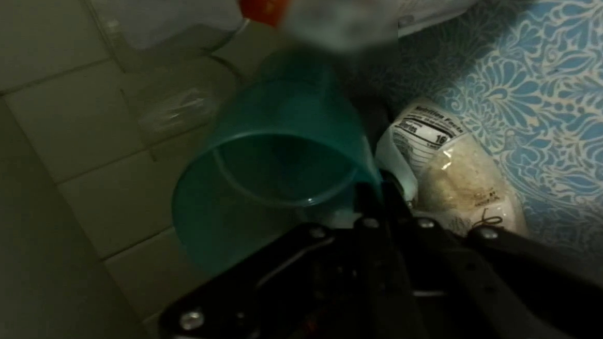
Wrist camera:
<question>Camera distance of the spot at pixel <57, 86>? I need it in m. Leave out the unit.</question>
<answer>0.305</answer>
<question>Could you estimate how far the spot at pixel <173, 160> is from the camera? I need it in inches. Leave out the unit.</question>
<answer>14.0</answer>
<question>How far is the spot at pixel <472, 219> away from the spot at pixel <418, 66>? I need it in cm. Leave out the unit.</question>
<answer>10.9</answer>
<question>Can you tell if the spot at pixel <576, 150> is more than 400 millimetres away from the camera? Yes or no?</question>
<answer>No</answer>
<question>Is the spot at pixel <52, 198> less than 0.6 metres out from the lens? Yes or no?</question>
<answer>Yes</answer>
